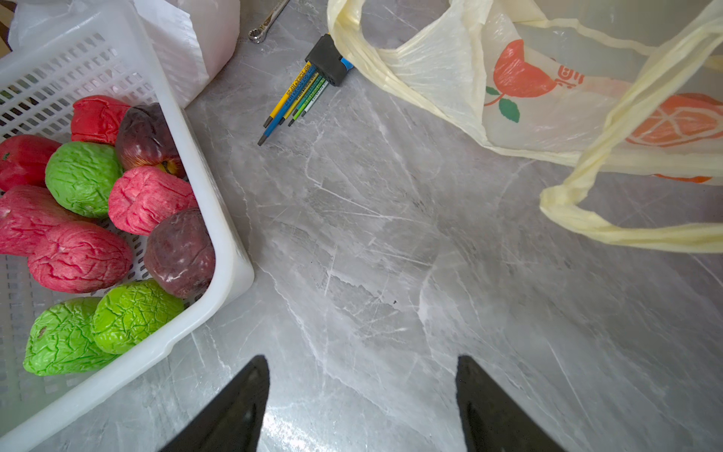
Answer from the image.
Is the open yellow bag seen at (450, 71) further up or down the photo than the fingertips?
up

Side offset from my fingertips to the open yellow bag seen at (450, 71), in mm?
right by 69 mm

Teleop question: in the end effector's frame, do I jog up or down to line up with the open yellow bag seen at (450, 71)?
up

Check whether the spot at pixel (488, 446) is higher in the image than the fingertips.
no

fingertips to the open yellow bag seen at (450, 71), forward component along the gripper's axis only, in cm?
about 16.3 cm

